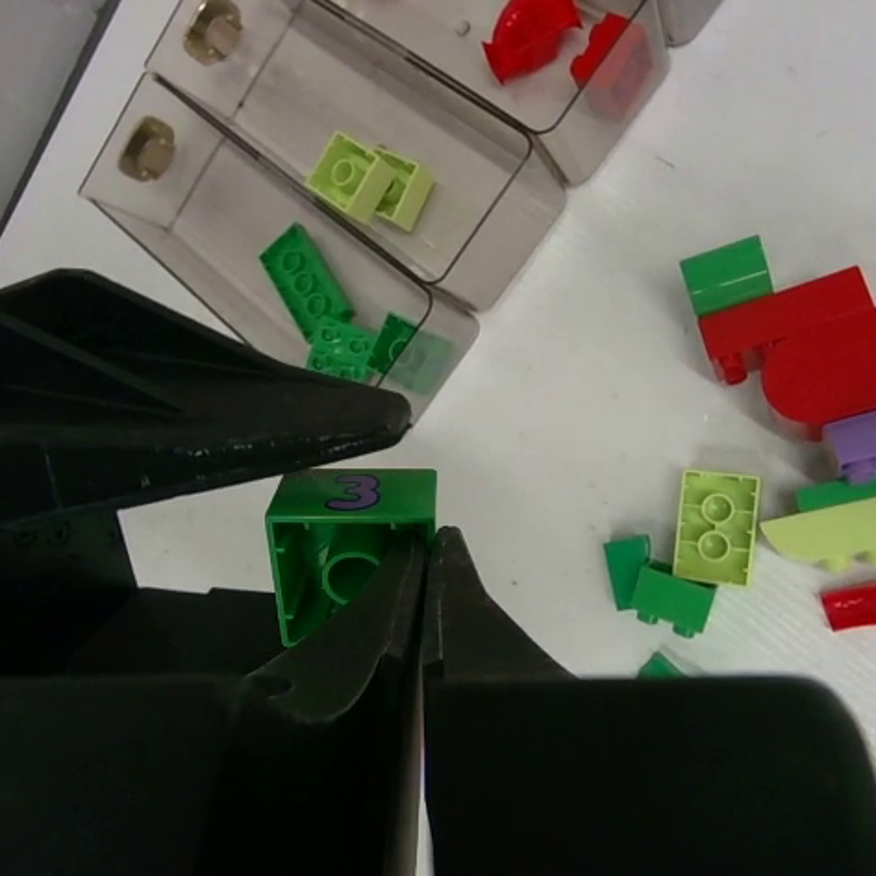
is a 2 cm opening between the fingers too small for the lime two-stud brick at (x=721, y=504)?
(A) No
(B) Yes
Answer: B
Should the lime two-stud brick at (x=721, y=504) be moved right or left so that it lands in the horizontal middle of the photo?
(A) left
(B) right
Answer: A
